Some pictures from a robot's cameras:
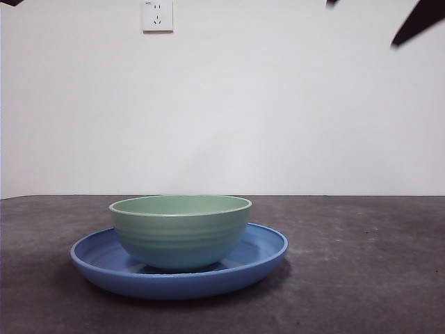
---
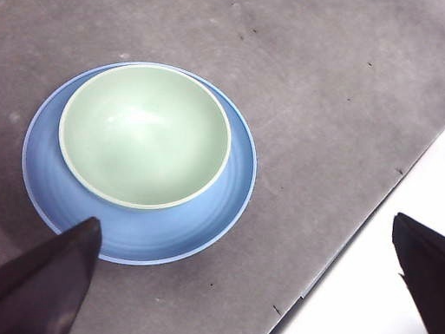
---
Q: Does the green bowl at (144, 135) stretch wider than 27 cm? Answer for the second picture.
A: No.
